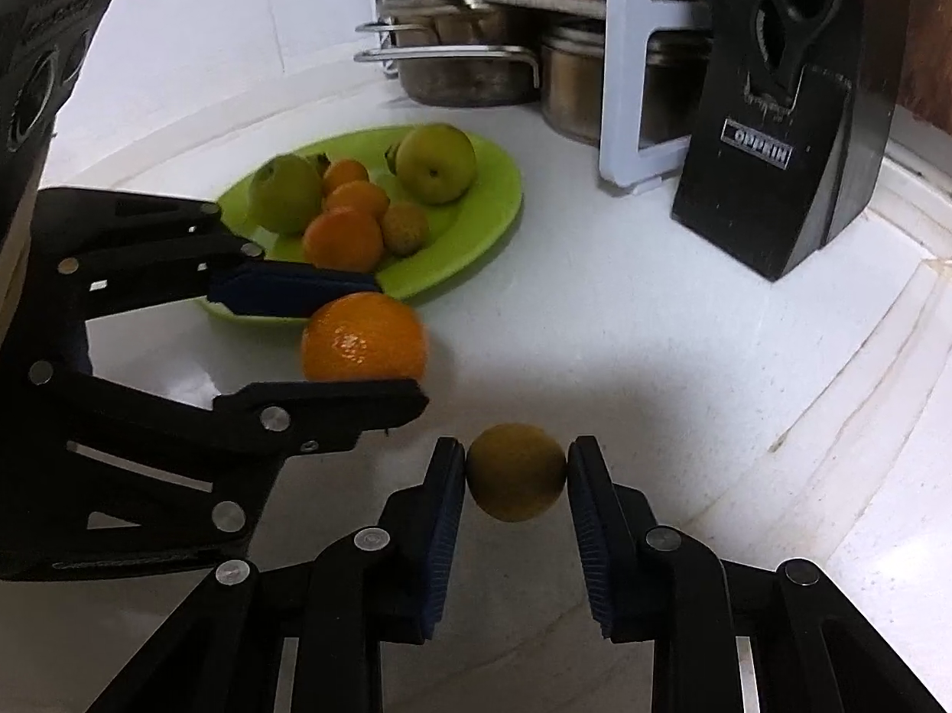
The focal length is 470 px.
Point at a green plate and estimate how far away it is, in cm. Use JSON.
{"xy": [468, 226], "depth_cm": 24.7}
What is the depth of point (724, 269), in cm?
24.3
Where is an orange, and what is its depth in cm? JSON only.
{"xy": [362, 337], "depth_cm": 13.1}
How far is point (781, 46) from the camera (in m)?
0.17
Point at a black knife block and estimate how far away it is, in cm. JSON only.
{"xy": [774, 182], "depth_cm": 20.8}
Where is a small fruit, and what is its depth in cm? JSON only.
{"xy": [514, 465], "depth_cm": 11.4}
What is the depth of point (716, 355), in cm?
20.0
